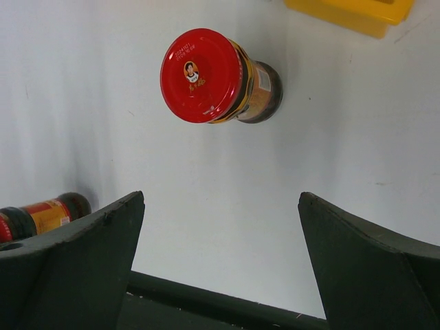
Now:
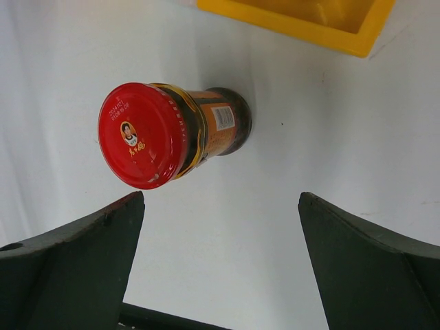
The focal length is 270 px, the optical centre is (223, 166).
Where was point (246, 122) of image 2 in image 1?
[278, 92]
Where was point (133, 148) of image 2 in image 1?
[193, 84]
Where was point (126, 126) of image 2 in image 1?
[189, 65]
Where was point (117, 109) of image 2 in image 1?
[183, 51]
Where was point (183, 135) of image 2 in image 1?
[240, 73]
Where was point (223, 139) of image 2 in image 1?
[261, 99]
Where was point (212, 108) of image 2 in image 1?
[257, 68]
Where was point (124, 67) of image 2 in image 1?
[166, 42]
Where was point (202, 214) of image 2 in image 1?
[224, 182]
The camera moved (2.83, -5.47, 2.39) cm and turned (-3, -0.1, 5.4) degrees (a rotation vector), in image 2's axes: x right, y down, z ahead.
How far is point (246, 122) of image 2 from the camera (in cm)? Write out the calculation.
Same point in image 1: (278, 92)
Lens distortion: small
Without the rotation = (278, 92) rotated by (3, 0.1, -5.4) degrees = (271, 72)
Shift in y = 72 − 122 = -50 px
Pixels from centre = 72 − 166 = -94 px
Depth = (focal length × move down − pixels from centre × move ahead) ÷ shift = (270 × (-5.47) − (-94) × 2.39) ÷ (-50) = (-1476.9 − (-224.66)) ÷ (-50) = -1252.24 ÷ (-50) = 25.0 cm
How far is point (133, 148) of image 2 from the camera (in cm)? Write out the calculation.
Same point in image 1: (193, 84)
Lens distortion: small
Without the rotation = (193, 84) rotated by (3, 0.1, -5.4) degrees = (185, 72)
Shift in y = 72 − 148 = -76 px
Pixels from centre = 72 − 166 = -94 px
Depth = (focal length × move down − pixels from centre × move ahead) ÷ shift = (270 × (-5.47) − (-94) × 2.39) ÷ (-76) = (-1476.9 − (-224.66)) ÷ (-76) = -1252.24 ÷ (-76) = 16.5 cm
